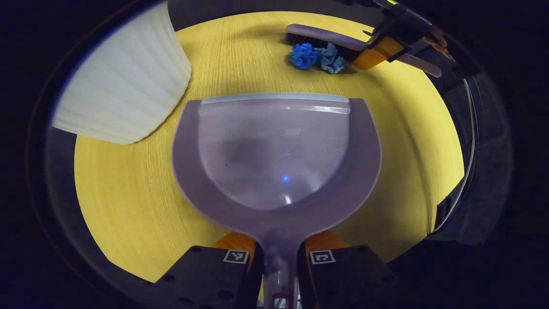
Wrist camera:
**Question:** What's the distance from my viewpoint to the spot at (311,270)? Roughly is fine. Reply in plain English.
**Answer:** Seen from the camera, the spot at (311,270) lies at a depth of 5 centimeters.

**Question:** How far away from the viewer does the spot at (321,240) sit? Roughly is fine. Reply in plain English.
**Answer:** The spot at (321,240) appears at a camera distance of 9 centimeters.

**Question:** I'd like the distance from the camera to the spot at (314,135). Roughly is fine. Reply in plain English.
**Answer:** The camera is separated from the spot at (314,135) by 14 centimeters.

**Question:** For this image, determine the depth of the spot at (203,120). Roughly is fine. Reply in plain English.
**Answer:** The spot at (203,120) is at a depth of 14 centimeters.

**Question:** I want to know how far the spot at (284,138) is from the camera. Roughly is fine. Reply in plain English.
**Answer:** The depth of the spot at (284,138) is 14 centimeters.

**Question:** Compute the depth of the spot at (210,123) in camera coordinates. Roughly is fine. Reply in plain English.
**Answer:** The camera sees the spot at (210,123) at a depth of 14 centimeters.

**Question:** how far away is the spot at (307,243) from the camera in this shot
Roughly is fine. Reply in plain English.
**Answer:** From the viewpoint of this photo, the spot at (307,243) is 8 centimeters away.

